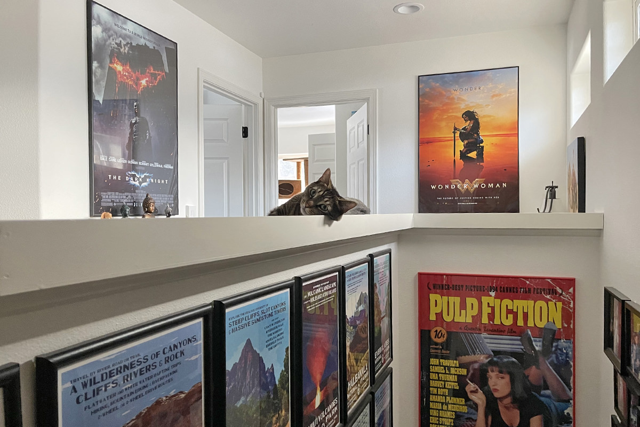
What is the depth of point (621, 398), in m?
1.57
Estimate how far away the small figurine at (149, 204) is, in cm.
265.6
